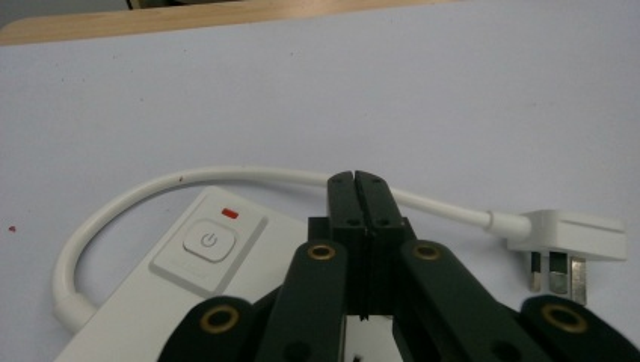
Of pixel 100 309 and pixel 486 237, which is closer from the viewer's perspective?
pixel 100 309

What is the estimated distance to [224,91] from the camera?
226 millimetres

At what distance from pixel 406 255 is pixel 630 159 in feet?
0.79

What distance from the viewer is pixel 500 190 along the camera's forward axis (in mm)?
190

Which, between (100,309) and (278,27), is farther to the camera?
(278,27)

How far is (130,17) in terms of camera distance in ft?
1.05

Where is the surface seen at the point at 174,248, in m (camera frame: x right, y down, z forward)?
(-0.054, 0.025, 0.120)

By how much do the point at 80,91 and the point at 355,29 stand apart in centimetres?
22.4

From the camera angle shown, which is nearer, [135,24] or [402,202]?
[402,202]

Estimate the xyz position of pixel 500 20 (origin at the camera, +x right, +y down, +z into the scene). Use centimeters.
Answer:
(19.0, -17.0, 34.3)

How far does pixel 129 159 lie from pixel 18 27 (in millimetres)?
235

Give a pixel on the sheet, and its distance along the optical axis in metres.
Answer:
(420,110), 0.232 metres

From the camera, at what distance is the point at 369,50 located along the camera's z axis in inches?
10.99

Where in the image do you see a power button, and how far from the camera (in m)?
(209,242), 0.122 m

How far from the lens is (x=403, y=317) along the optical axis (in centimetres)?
7.3

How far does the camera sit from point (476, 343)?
4.8 cm

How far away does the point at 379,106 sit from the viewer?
231mm

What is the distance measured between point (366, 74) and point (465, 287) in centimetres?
22.0

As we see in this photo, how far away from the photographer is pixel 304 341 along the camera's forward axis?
1.93 inches
